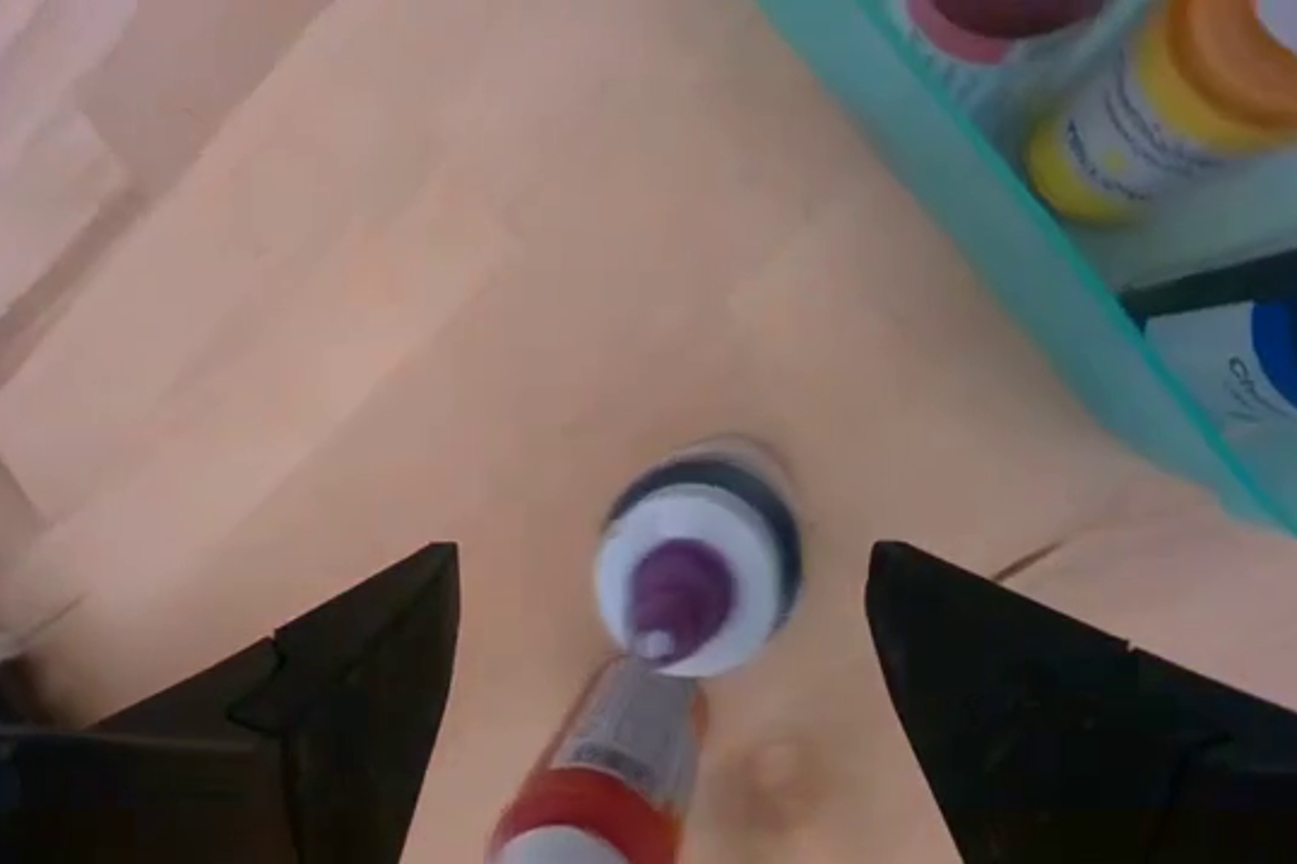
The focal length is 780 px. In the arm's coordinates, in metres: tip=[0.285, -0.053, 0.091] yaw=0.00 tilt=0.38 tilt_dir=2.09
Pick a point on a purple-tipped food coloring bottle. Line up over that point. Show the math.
Purple-tipped food coloring bottle: pixel (694, 566)
Where the gripper would land: (649, 560)
Offset right in the picture: about 0.007 m
Offset up in the picture: about -0.002 m
Picture right, in the arm's axes = (cos(yaw), sin(yaw)) = (cos(0.00), sin(0.00)) = (1.000, 0.000)
Picture up, in the arm's axes = (-sin(yaw), cos(yaw)) = (0.000, 1.000)
Move = offset right * picture right + offset up * picture up = 0.007 * (1.000, 0.000) + (-0.002) * (0.000, 1.000) = (0.007, -0.002) m
Goal = tip + move = (0.285, -0.053) + (0.007, -0.002) = (0.292, -0.055) m
Distance to move = sqrt(0.007^2 + (-0.002)^2) = 0.007 m
Already lined up (within 0.02 m)? 0.007 < 0.02, so yes
